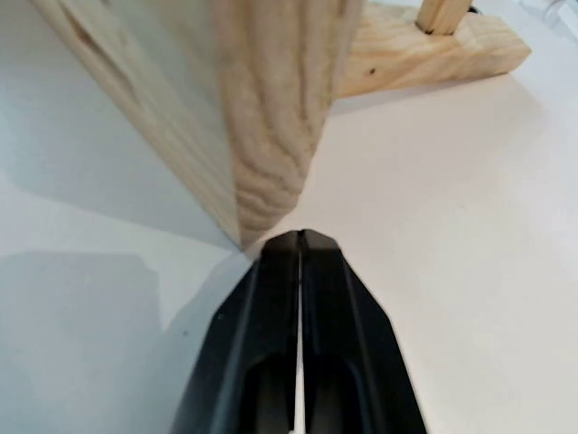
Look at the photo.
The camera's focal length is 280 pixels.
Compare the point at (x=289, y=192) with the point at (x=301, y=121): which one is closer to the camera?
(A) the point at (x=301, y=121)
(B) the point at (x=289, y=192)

A

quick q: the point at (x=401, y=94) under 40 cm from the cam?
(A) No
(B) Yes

B

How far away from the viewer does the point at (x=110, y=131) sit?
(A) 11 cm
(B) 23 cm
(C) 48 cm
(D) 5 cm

A

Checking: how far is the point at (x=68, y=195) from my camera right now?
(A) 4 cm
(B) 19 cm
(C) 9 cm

C

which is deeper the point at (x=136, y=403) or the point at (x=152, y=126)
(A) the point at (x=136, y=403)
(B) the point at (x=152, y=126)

B

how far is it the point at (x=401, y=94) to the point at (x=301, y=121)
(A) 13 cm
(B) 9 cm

A

